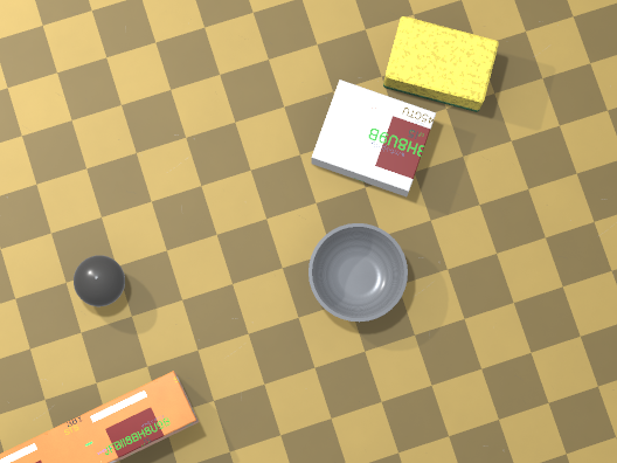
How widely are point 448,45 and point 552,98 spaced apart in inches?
4.26

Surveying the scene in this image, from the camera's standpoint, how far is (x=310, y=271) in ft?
4.412

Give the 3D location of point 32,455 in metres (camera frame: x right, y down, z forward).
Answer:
(-0.224, 0.181, 1.311)

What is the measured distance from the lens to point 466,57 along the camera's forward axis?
136.5cm

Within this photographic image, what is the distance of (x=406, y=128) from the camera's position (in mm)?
1365

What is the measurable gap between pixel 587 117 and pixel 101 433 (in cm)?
49.5

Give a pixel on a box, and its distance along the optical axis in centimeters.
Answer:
[82,446], 131.3 centimeters

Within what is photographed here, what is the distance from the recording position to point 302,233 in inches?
54.27

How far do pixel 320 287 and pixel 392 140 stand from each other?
0.452 ft

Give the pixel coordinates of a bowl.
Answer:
(358,273)

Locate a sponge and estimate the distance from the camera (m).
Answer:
(441, 63), 1.364 m

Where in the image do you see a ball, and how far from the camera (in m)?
(98, 281), 1.328 m

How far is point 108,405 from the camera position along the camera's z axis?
131.8 centimetres

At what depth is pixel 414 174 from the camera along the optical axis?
4.459 feet

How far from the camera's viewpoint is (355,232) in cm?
135.9

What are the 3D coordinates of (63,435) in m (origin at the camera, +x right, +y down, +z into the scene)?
(-0.199, 0.165, 1.314)

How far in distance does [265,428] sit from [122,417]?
122mm

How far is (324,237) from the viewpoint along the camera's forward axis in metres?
1.349
